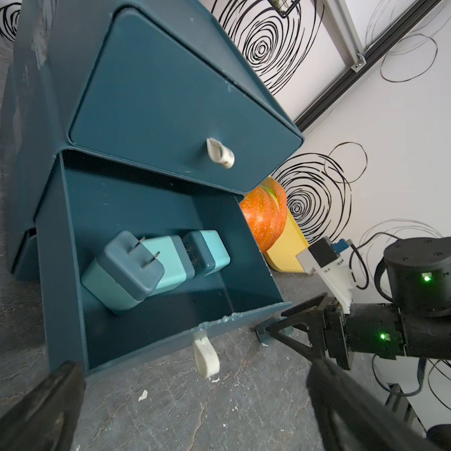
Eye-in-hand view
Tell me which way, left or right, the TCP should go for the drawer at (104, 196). Left.
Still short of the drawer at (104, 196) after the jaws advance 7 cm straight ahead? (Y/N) Y.
